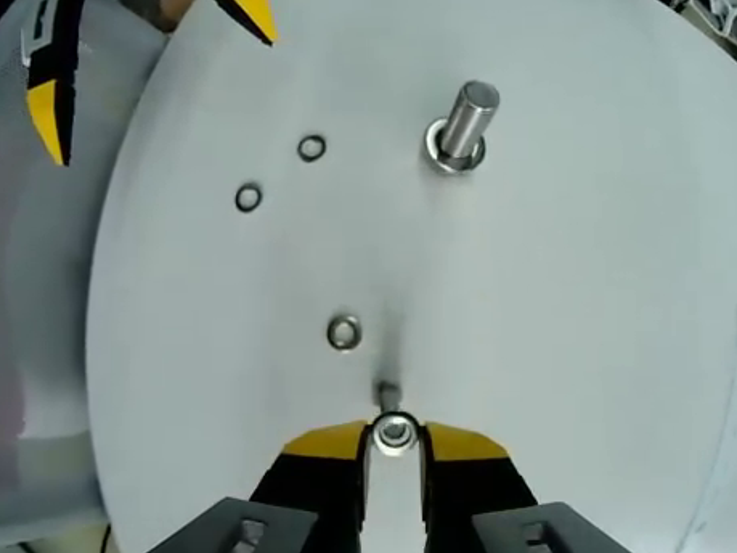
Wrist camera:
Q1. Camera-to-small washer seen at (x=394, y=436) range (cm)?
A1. 12.3 cm

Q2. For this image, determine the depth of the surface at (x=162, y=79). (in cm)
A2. 20.6 cm

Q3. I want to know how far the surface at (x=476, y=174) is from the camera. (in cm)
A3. 19.2 cm

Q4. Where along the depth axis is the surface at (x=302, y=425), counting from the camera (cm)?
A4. 17.8 cm

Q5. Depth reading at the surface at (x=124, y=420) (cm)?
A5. 17.9 cm

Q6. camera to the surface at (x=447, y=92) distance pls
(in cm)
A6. 19.9 cm

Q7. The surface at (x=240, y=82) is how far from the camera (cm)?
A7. 20.3 cm

